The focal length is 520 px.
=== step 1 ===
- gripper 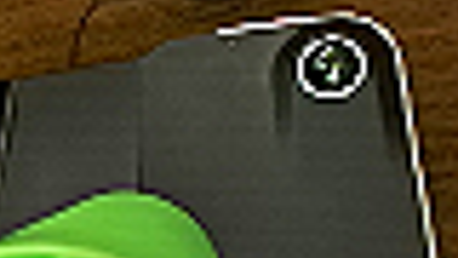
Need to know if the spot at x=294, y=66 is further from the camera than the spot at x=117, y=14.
no

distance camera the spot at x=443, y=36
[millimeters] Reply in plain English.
The distance between the lens and the spot at x=443, y=36 is 713 millimetres.

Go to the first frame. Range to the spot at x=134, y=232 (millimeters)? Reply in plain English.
In camera coordinates, the spot at x=134, y=232 has a depth of 153 millimetres.

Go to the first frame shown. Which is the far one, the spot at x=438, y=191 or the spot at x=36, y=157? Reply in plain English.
Given the spot at x=438, y=191 and the spot at x=36, y=157, the farther one from the lens is the spot at x=438, y=191.

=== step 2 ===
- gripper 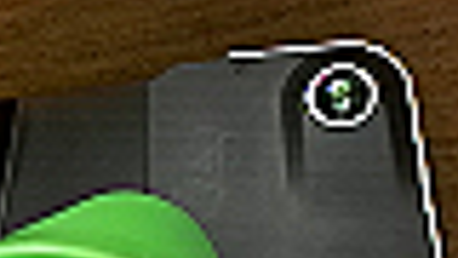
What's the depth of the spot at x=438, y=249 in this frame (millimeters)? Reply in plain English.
The scene depth at the spot at x=438, y=249 is 422 millimetres.

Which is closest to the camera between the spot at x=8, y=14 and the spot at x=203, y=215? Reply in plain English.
Between the spot at x=8, y=14 and the spot at x=203, y=215, the one that comes first in depth is the spot at x=203, y=215.

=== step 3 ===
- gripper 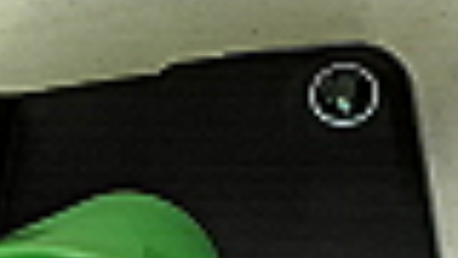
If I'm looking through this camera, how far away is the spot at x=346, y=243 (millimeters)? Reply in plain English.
From where the picture was taken, the spot at x=346, y=243 is about 425 millimetres away.

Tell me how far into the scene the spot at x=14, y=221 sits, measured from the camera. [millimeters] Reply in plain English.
The z-distance from the camera to the spot at x=14, y=221 is 536 millimetres.

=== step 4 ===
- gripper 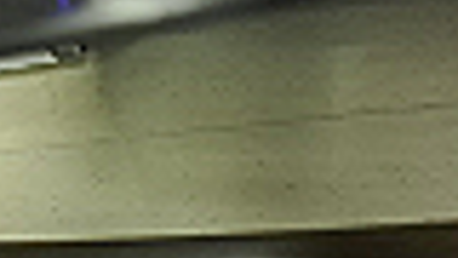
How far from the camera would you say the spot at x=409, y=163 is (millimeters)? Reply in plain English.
The spot at x=409, y=163 sits 707 millimetres from the camera.

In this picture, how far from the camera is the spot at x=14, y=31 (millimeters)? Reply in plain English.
From where the picture was taken, the spot at x=14, y=31 is about 135 millimetres away.

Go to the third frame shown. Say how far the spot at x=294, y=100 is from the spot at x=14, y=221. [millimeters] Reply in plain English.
The Euclidean distance from the spot at x=294, y=100 to the spot at x=14, y=221 measures 323 millimetres.

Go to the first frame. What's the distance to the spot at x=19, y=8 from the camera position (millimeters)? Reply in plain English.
The estimated depth of the spot at x=19, y=8 from the camera is 853 millimetres.

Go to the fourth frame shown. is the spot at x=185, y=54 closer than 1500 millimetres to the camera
yes

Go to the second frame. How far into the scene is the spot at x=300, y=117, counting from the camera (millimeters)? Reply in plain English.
Seen from the camera, the spot at x=300, y=117 lies at a depth of 463 millimetres.

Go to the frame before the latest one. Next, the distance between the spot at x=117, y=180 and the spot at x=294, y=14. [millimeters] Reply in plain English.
Taking depth into account, the spot at x=117, y=180 and the spot at x=294, y=14 are 409 millimetres apart.

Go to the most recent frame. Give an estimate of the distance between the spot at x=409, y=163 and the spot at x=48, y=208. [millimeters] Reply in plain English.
The distance separating the spot at x=409, y=163 and the spot at x=48, y=208 is roughly 514 millimetres.

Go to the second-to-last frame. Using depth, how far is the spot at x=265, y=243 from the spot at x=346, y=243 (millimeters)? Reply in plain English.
The Euclidean distance from the spot at x=265, y=243 to the spot at x=346, y=243 measures 63 millimetres.

